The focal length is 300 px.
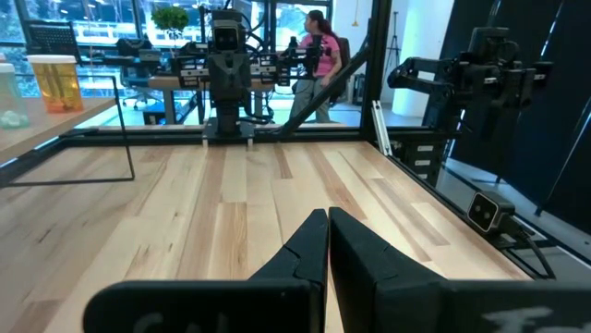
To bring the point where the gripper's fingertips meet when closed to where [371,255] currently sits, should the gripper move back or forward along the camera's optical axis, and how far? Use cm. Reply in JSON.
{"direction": "back", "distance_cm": 4.1}

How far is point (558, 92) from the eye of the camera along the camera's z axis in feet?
6.748

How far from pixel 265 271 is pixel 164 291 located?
3.0 centimetres

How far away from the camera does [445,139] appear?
836 mm

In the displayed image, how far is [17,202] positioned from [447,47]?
343.5 cm

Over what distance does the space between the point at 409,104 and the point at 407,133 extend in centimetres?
365.7

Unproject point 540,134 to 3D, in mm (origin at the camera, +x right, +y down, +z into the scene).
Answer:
(1804, -257, 2204)

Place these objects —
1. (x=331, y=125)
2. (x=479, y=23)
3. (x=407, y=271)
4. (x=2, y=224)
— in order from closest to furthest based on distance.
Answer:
(x=407, y=271) → (x=2, y=224) → (x=331, y=125) → (x=479, y=23)

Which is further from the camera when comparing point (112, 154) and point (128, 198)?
point (112, 154)

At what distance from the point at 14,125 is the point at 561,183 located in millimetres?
2785

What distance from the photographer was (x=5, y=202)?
454 millimetres

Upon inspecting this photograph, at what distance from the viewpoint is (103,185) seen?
20.22 inches

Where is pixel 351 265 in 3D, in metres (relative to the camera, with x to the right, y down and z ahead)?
(0.013, 0.023, 0.073)

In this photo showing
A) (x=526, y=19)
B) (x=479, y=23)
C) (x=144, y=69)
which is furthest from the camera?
(x=144, y=69)

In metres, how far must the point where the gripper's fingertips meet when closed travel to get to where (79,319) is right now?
0.289

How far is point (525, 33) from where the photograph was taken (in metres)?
2.263

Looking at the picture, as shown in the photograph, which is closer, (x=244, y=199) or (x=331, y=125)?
(x=244, y=199)

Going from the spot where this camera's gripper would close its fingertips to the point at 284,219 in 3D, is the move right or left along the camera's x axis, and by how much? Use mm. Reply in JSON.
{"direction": "left", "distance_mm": 30}

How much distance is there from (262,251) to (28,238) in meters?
0.299

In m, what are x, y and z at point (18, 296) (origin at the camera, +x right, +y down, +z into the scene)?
(-0.275, 0.125, 0.292)

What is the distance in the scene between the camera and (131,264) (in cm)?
34.0

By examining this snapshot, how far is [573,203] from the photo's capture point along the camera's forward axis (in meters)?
2.012

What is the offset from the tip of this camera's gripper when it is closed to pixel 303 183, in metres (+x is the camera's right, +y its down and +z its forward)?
(-0.001, 0.007, 0.440)

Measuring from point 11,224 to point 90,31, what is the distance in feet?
13.161

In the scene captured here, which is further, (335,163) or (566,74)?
(566,74)

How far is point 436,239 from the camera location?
405 millimetres

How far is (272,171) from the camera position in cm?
59.4
